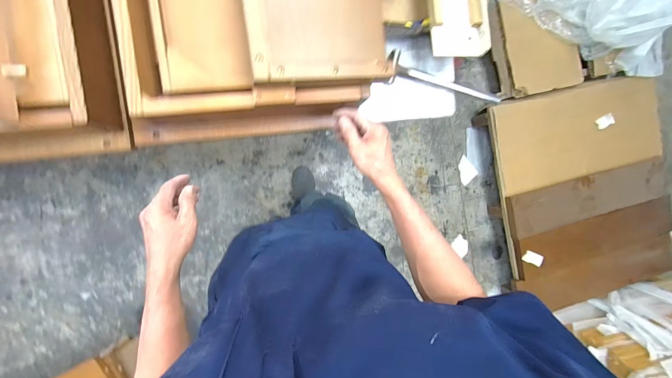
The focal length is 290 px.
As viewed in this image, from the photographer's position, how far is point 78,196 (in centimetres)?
119.1

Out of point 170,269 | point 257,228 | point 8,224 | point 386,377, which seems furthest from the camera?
point 8,224

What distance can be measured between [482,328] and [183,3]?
549mm

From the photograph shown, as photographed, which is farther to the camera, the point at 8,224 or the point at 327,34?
the point at 8,224

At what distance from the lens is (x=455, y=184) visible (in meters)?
1.469

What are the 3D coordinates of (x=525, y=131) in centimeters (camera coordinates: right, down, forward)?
(108.5, -32.7, 163.3)

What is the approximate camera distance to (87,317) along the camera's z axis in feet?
4.013

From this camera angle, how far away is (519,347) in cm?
20.1

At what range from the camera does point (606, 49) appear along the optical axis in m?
1.465

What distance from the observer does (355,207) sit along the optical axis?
4.581 feet

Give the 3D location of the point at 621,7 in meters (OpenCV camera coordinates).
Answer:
(1.188, -0.757, 1.190)

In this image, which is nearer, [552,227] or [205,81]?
[205,81]

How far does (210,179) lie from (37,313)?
877mm

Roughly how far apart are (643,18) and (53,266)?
2718mm

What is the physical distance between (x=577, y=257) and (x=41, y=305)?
236.7cm

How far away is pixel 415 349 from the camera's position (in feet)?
0.632

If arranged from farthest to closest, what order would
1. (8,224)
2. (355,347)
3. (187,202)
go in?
(8,224) > (187,202) > (355,347)

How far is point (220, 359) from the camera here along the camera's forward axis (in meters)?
0.227

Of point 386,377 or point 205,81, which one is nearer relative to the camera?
point 386,377

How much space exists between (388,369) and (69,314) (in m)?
1.592

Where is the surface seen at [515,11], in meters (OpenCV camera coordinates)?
(0.846, -0.835, 1.349)

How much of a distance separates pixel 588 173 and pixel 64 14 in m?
2.011

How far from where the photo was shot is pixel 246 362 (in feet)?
0.718
